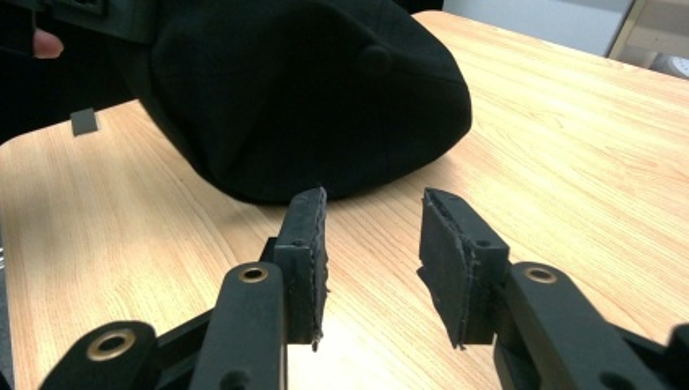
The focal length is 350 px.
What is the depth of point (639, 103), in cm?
34.3
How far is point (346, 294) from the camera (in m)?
0.20
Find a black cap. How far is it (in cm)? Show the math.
Location: (303, 93)
Endpoints: (142, 101), (468, 101)
Span in the image = 468 − 142 = 326 px
True span ≈ 20.2 cm
Depth = focal length × true span / span in the image = 350 × 20.2 / 326 = 21.7 cm
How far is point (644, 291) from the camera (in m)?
0.19
